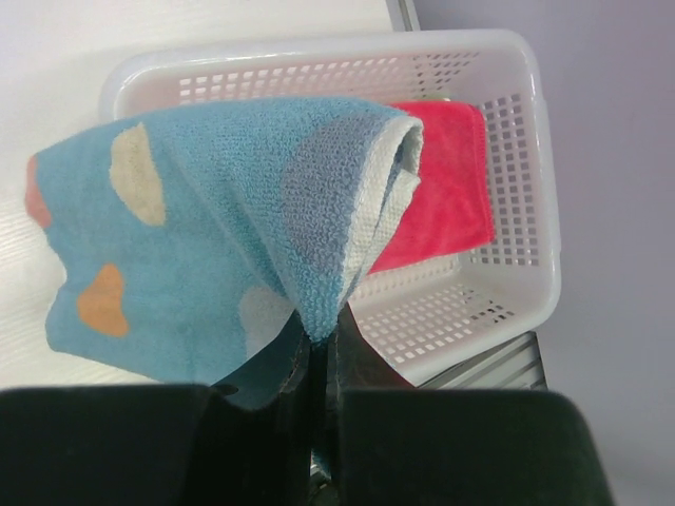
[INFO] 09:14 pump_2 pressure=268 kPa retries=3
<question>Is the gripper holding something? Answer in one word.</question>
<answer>Yes</answer>
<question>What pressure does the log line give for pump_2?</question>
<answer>268 kPa</answer>
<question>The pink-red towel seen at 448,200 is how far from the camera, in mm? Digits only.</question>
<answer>400</answer>
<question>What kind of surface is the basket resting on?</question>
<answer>A plain white surface</answer>
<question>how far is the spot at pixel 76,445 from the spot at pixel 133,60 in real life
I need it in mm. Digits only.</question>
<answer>263</answer>
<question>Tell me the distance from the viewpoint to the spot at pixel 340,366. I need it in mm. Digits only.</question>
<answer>87</answer>
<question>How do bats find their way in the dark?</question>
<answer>Many bats make high-pitched calls and listen for the echoes.</answer>
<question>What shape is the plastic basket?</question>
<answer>It is a rectangle with rounded corners.</answer>
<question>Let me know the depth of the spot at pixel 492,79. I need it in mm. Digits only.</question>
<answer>366</answer>
